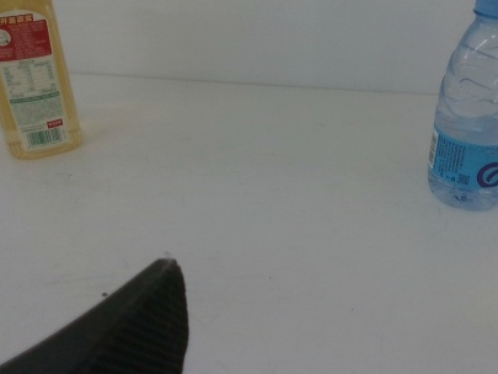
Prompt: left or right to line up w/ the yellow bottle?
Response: left

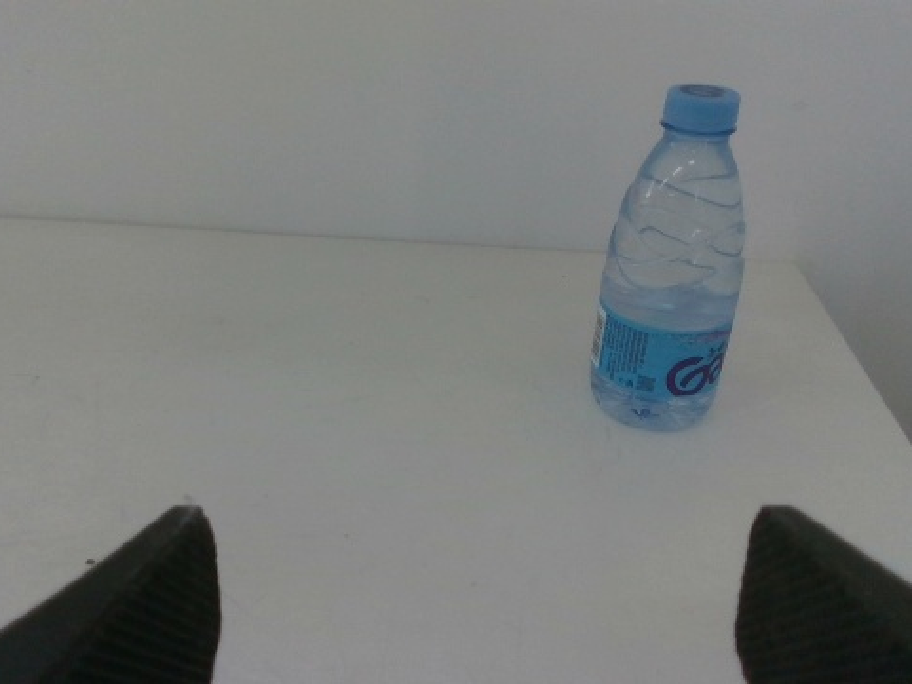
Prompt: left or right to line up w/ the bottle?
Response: right

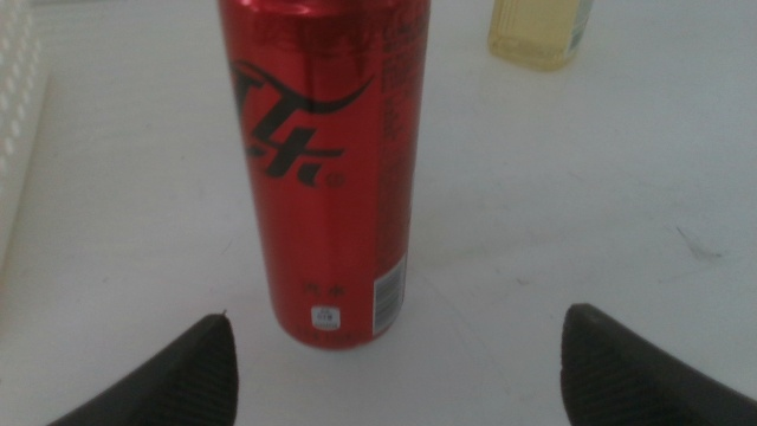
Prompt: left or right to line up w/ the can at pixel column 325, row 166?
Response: left

